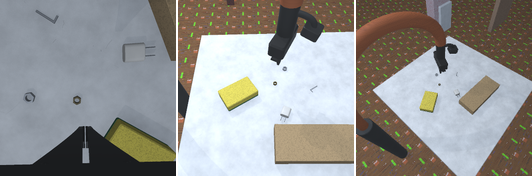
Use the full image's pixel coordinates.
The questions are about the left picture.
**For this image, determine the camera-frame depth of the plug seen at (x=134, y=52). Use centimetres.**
The depth is 23.2 cm.

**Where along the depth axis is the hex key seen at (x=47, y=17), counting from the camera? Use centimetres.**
The camera is 22.9 cm from the hex key seen at (x=47, y=17).

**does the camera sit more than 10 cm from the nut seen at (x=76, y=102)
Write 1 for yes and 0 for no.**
1

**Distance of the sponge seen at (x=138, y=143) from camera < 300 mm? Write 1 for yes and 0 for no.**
1

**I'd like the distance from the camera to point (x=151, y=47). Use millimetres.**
Somewhere near 237 mm.

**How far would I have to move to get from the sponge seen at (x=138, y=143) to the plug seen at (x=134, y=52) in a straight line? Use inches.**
That's roughly 5.7 in.

